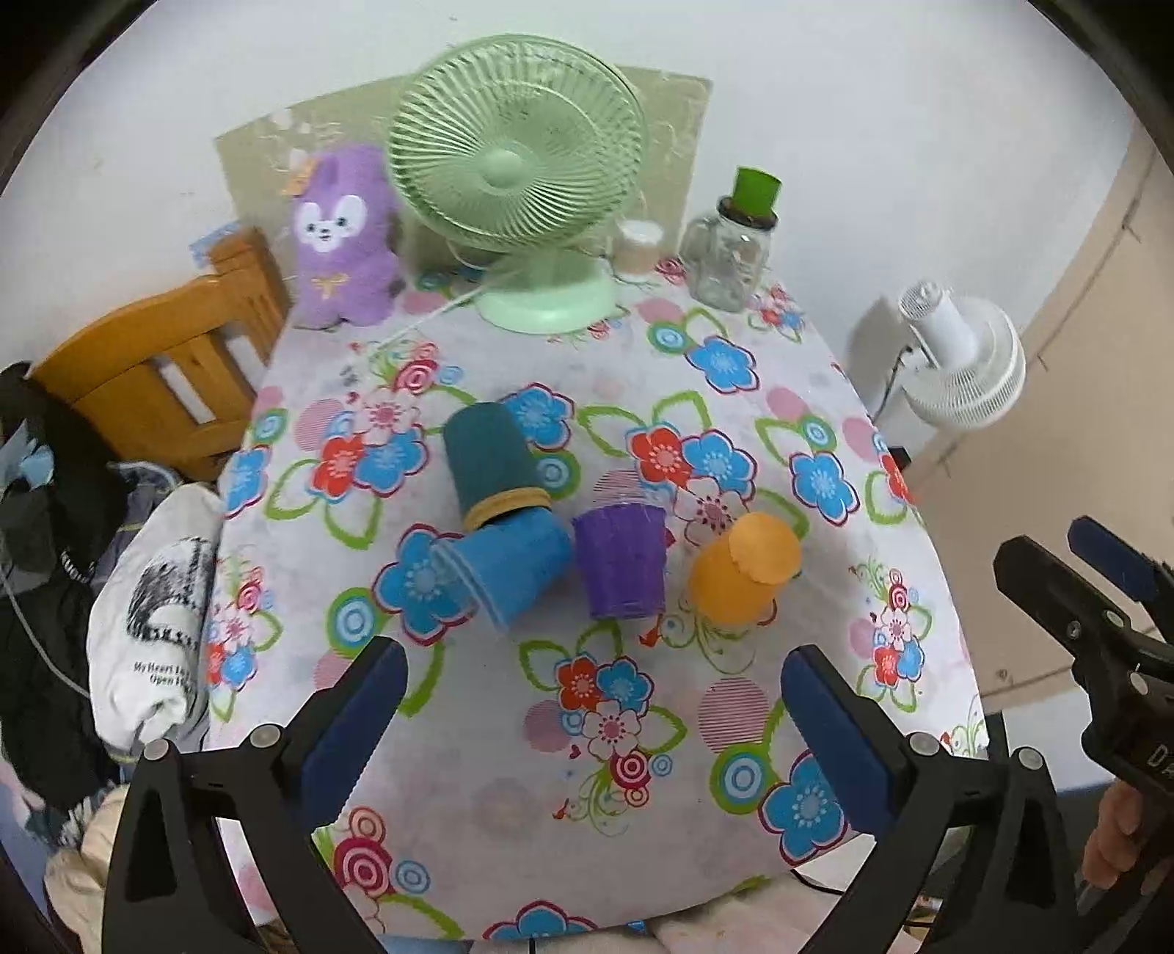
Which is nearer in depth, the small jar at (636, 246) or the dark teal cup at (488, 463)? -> Pretty sure it's the dark teal cup.
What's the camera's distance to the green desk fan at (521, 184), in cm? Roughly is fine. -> I'd say 27 centimeters.
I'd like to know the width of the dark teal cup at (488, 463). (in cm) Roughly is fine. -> Around 6 centimeters across.
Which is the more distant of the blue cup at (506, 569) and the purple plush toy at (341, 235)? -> Looks like the purple plush toy.
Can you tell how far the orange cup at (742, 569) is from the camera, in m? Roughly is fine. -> I'd estimate 0.27 meters.
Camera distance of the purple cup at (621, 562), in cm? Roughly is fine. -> Estimated at 29 centimeters.
